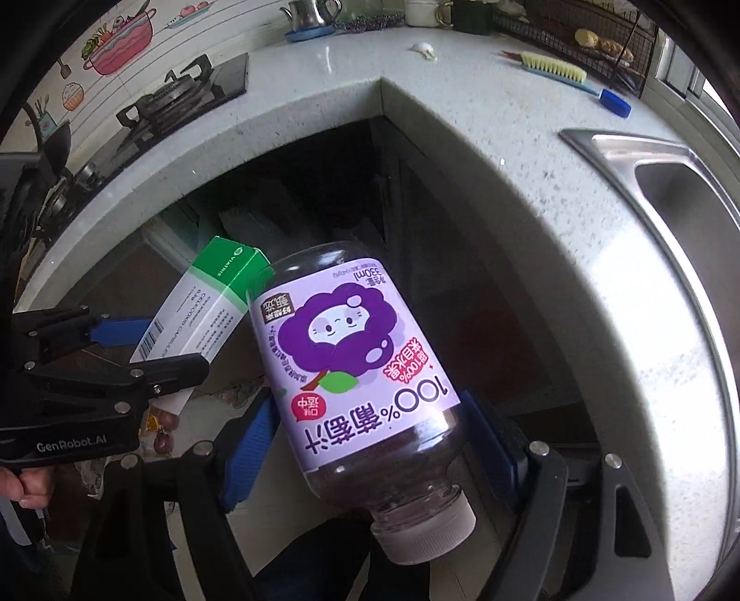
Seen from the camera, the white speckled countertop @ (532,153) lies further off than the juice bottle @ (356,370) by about 2 inches.
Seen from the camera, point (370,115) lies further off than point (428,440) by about 6 inches.
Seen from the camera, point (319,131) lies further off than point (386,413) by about 6 inches.
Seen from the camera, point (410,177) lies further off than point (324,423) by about 9 inches.
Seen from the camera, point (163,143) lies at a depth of 9 inches.
